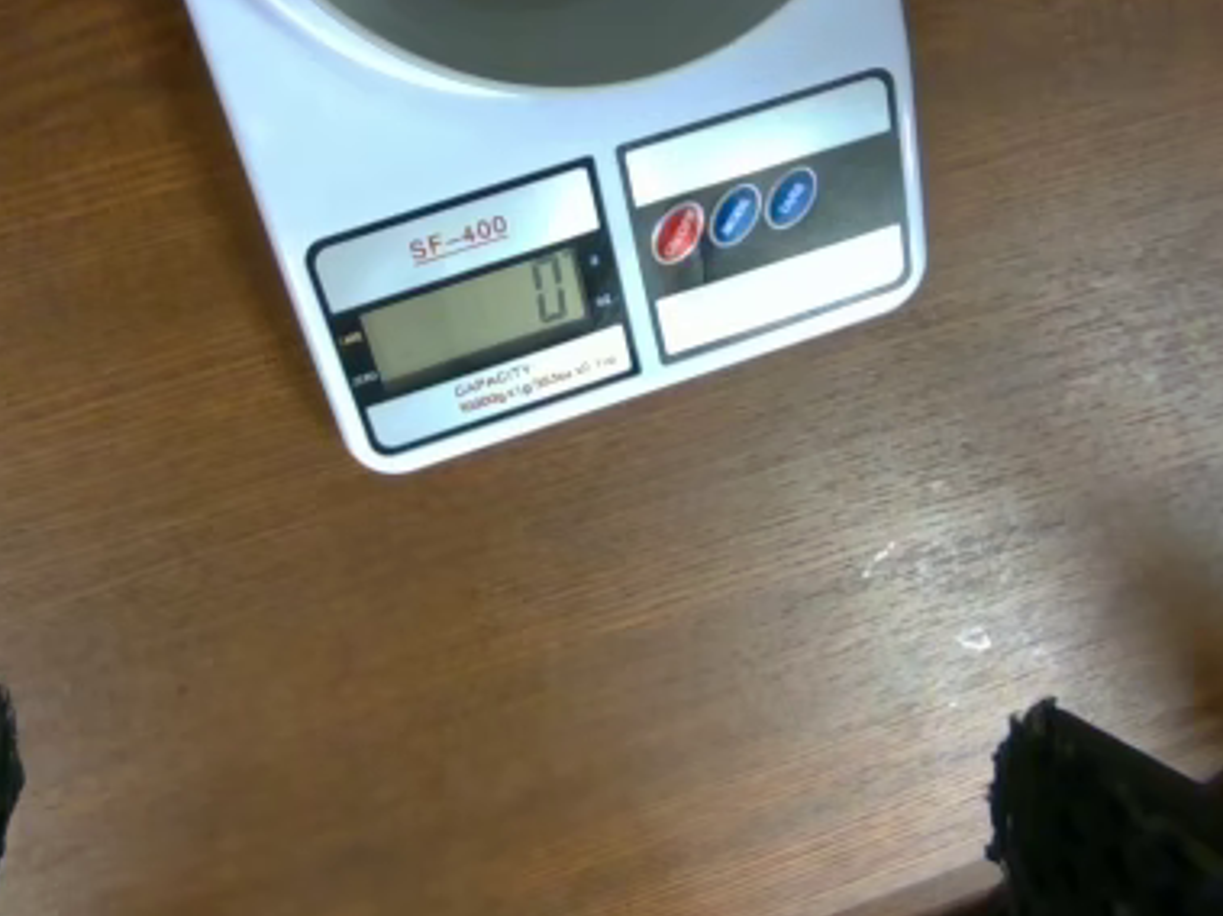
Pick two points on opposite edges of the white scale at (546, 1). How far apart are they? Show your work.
Physical span ≈ 15.6 cm
Edges: (237, 137), (912, 122)
Span in the image = sqrt((912 - 237)^2 + (137 - 122)^2) = 675 px
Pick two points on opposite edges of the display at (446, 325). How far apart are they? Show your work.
Physical span ≈ 5.1 cm
Edges: (373, 348), (579, 284)
Span in the image = sqrt((579 - 373)^2 + (348 - 284)^2) = 216 px
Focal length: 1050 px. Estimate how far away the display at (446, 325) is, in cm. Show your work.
Distance = focal length * physical span / span in the image = 1050 * 5.1 / 216 = 24.8 cm
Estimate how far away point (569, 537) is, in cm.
28.6
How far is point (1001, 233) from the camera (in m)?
0.285
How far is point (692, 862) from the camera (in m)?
0.325
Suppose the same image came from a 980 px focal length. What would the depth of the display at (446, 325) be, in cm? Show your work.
Distance = focal length * physical span / span in the image = 980 * 5.1 / 216 = 23.1 cm
